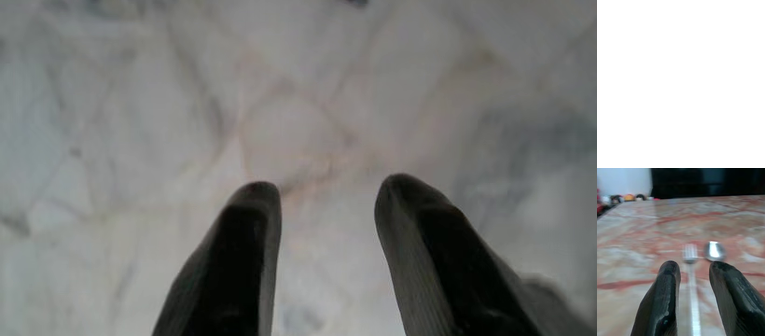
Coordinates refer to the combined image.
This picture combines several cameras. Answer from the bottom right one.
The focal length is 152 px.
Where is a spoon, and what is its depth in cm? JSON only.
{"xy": [714, 250], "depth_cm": 28.2}
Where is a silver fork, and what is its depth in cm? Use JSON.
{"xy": [691, 280], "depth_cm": 23.0}
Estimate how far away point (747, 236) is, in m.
0.368
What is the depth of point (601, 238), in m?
0.401
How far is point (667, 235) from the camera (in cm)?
39.4
